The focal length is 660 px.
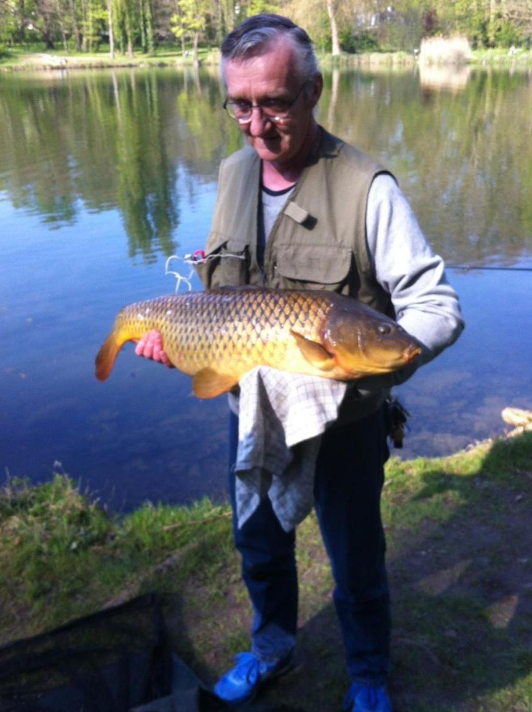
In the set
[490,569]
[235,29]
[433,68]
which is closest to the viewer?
[235,29]

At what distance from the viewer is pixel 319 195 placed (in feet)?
6.35

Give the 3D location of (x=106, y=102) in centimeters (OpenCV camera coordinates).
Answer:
(-715, -1136, 2950)

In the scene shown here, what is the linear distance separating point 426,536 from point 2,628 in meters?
2.06

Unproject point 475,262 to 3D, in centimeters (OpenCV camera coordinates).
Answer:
(313, -140, 978)

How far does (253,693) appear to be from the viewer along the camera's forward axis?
249 cm

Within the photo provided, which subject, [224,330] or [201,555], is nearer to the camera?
[224,330]

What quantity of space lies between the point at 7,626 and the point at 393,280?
2.30m

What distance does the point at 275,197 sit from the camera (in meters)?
2.09

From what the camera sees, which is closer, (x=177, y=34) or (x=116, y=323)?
(x=116, y=323)

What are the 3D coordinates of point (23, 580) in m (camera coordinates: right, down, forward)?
(-1.15, 1.07, 3.16)

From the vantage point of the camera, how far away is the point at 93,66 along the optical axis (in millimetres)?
57403

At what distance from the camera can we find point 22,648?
2.55 m

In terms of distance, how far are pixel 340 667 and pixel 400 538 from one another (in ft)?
2.96

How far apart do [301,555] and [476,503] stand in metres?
1.09

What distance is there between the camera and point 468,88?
1345 inches

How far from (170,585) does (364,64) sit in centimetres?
6200

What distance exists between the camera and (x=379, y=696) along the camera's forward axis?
2337mm

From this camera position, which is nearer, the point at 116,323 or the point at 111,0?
the point at 116,323

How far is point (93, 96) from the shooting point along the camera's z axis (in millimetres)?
32599

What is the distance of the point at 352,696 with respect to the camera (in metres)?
2.41

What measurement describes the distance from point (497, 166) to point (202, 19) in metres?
64.0

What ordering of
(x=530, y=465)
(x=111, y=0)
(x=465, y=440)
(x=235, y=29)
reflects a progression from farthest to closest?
(x=111, y=0) > (x=465, y=440) > (x=530, y=465) > (x=235, y=29)
